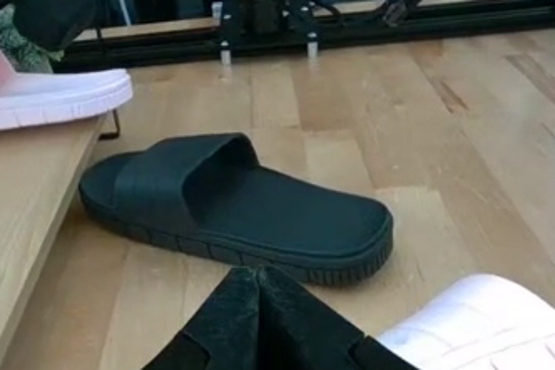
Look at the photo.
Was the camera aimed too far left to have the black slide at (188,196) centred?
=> no
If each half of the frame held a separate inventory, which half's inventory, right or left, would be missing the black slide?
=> right
